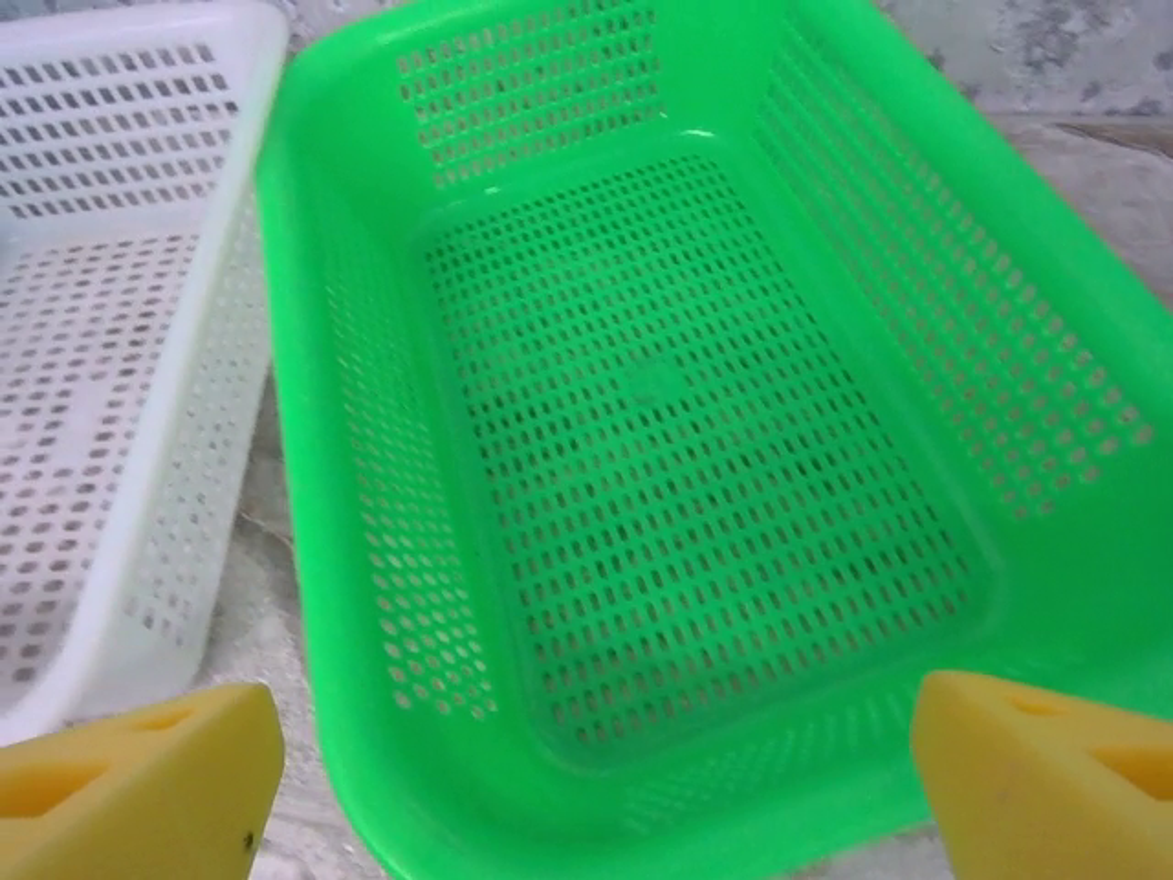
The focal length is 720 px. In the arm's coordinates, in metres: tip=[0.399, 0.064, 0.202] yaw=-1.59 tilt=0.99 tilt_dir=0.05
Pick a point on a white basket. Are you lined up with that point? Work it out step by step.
White basket: pixel (132, 109)
Where the gripper would land if lowered straight down: (656, 810)
Offset right in the image: about -0.256 m
Offset up in the image: about 0.335 m
Image right, in the arm's axes = (cos(yaw), sin(yaw)) = (cos(-1.59), sin(-1.59)) = (-0.019, -1.000)
Image up, in the arm's axes = (-sin(yaw), cos(yaw)) = (1.000, -0.019)
Move = offset right * image right + offset up * image up = -0.256 * (-0.019, -1.000) + 0.335 * (1.000, -0.019) = (0.340, 0.250) m
Goal = tip + move = (0.399, 0.064) + (0.340, 0.250) = (0.739, 0.314) m
Distance to move = sqrt(0.340^2 + 0.250^2) = 0.422 m
Lined up (within 0.02 m)? 0.422 >= 0.02, so no
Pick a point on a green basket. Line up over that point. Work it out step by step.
Green basket: pixel (723, 402)
Where the gripper would land if lowered straight down: (656, 810)
Offset right in the image: about 0.040 m
Offset up in the image: about 0.162 m
Image right, in the arm's axes = (cos(yaw), sin(yaw)) = (cos(-1.59), sin(-1.59)) = (-0.019, -1.000)
Image up, in the arm's axes = (-sin(yaw), cos(yaw)) = (1.000, -0.019)
Move = offset right * image right + offset up * image up = 0.040 * (-0.019, -1.000) + 0.162 * (1.000, -0.019) = (0.161, -0.043) m
Goal = tip + move = (0.399, 0.064) + (0.161, -0.043) = (0.560, 0.021) m
Distance to move = sqrt(0.161^2 + (-0.043)^2) = 0.167 m
Lined up before moving (within 0.02 m)? 0.167 >= 0.02, so no
